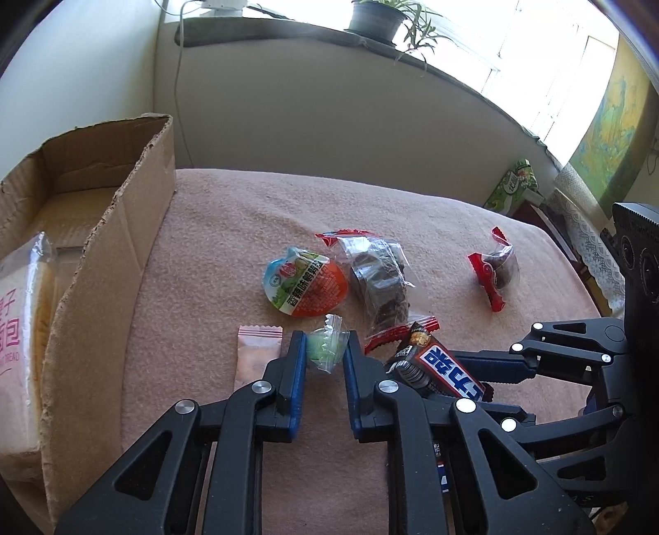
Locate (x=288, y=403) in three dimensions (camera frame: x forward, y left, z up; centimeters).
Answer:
(7.3, 1.2, -4.1)

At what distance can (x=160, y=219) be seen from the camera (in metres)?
0.142

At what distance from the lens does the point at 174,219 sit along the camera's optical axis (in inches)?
6.16

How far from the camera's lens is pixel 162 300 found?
118 mm

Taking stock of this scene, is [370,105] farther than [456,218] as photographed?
Yes

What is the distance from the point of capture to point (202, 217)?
16.2 cm

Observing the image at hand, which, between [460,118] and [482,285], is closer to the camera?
[482,285]

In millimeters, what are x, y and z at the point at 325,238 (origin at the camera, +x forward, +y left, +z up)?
(159, -1, 22)

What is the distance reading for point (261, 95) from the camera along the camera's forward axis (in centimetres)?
45.8

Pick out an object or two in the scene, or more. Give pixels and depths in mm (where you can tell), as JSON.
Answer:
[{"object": "cardboard box", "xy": [111, 246], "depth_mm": 74}, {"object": "pink-covered counter", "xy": [231, 230], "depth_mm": 161}, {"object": "green wrapped candy", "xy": [325, 350], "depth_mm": 108}, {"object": "bread pack", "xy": [20, 329]}]

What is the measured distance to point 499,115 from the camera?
0.554 m

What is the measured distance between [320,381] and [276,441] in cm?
5.0

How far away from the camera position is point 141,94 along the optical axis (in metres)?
0.332

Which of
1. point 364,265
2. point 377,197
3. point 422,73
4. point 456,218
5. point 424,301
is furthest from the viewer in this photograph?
point 422,73

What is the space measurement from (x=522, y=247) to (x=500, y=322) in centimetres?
18.2

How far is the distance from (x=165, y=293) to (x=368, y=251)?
0.118 metres

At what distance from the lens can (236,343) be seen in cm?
11.6

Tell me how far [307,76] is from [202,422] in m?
0.622
